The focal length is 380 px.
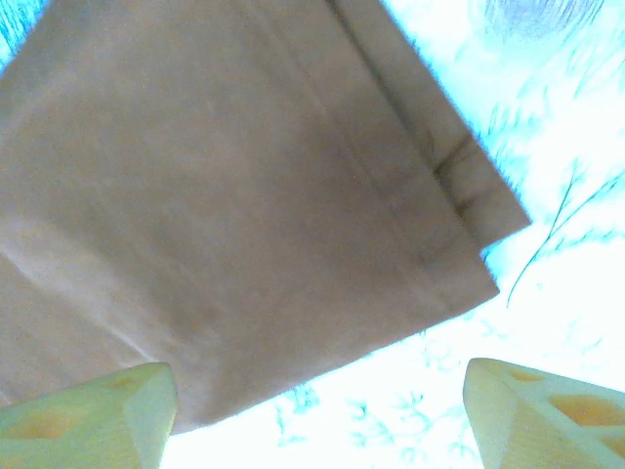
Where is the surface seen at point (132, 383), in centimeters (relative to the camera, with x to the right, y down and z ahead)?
(-3.8, 3.1, 7.8)

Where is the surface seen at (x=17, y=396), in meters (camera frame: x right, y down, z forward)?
(-0.199, 0.108, 0.251)

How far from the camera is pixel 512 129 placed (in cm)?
13.2

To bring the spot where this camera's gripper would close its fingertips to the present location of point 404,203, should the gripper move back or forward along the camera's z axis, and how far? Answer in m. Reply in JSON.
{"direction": "forward", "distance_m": 0.056}

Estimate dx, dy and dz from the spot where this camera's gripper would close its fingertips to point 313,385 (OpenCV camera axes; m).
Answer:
(-0.002, 0.041, 0.099)

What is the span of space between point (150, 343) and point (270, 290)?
82mm

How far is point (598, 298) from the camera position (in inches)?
5.74

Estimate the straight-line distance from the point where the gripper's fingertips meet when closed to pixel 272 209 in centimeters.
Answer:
8.6

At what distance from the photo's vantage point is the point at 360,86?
13.9 cm

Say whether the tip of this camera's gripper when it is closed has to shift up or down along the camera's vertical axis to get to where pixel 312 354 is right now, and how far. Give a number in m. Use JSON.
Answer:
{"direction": "down", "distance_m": 0.023}

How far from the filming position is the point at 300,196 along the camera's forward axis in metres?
0.159

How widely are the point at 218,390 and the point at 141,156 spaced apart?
5.02 inches

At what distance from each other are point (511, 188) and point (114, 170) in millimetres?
169

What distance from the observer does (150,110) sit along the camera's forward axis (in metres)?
0.161

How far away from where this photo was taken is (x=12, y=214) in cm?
19.8

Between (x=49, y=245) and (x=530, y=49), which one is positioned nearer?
(x=530, y=49)

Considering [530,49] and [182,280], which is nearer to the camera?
[530,49]

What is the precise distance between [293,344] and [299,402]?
36mm

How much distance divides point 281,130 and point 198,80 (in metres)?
0.039

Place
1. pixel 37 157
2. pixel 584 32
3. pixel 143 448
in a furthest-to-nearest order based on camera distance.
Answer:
pixel 37 157
pixel 584 32
pixel 143 448

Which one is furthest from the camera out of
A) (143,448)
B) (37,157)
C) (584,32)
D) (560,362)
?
(37,157)

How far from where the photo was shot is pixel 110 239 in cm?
18.9

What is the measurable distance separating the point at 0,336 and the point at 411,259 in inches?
9.99

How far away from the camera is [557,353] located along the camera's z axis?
157mm

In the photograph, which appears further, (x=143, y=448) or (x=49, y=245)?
(x=49, y=245)

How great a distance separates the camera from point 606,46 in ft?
0.389

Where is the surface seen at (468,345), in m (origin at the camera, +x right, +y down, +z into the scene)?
(0.067, 0.048, 0.165)
